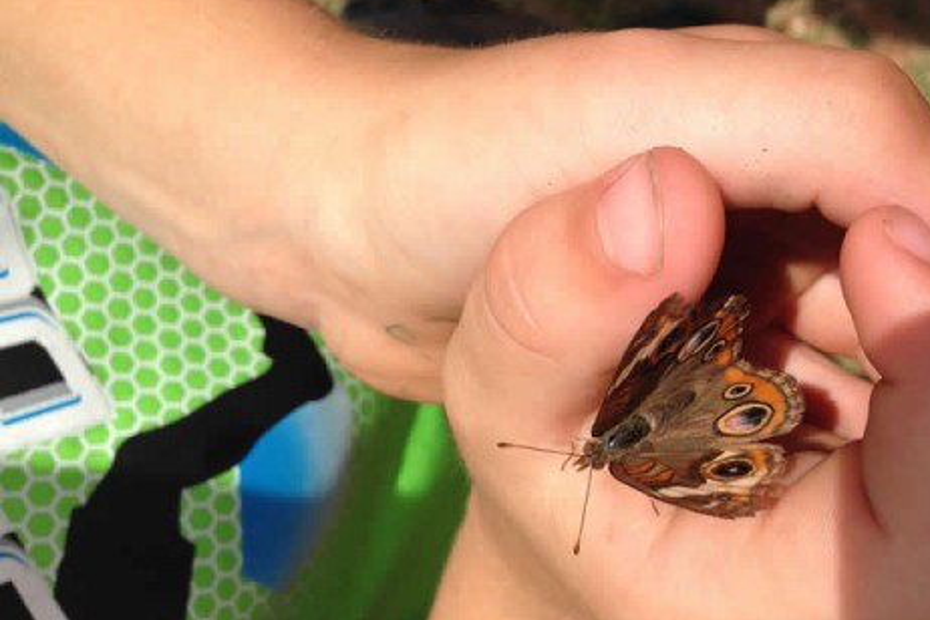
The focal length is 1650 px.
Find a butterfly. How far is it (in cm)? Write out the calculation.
Pixel: (695, 413)
Edges: (665, 298), (725, 518)
Apparent span = √((725 - 665)² + (518 - 298)²) = 228 px
Real span ≈ 4.0 cm
Depth = focal length · real span / apparent span = 1650 · 4.0 / 228 = 28.9 cm
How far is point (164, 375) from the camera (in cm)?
37.5
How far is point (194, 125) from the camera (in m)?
0.335
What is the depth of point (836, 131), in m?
0.289
